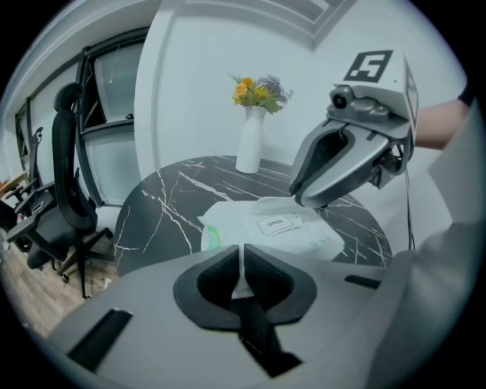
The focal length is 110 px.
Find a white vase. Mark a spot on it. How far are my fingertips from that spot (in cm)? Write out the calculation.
Where the fingertips would meet: pixel (249, 244), depth ≈ 11.0 cm
White vase: pixel (248, 157), depth ≈ 40.7 cm
Ahead = object depth - fingertip depth = 40.7 - 11.0 = 29.7 cm
Right of the fingertips ≈ 1.7 cm
Down from the fingertips ≈ -17.7 cm
Straight-line distance = sqrt(ahead^2 + right^2 + down^2) = sqrt(29.7^2 + 1.7^2 + (-17.7)^2) = 34.6 cm
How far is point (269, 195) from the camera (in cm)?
30.4
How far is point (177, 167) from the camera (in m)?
0.403
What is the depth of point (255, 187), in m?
0.336
